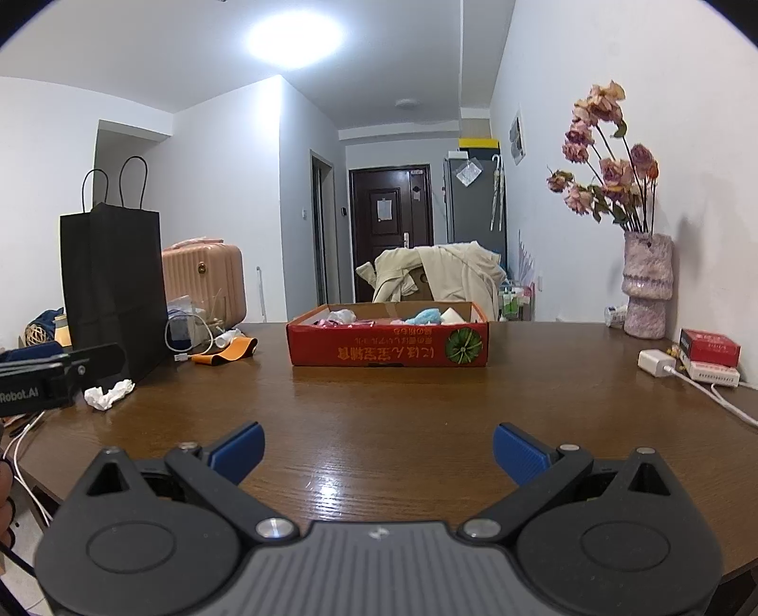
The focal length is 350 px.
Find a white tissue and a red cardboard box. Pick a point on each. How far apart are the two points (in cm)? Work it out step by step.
White tissue: pixel (101, 401), depth ≈ 38.9 cm
Red cardboard box: pixel (462, 345), depth ≈ 52.6 cm
Gap in the image plane ≈ 53.9 cm
Depth gap = 52.6 - 38.9 = 13.7 cm
Straight-line distance = √(gap in the image plane² + depth gap²) = √(53.9² + 13.7²) = 55.6 cm
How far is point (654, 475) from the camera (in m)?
0.064
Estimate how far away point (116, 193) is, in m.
3.032
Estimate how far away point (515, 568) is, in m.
0.045
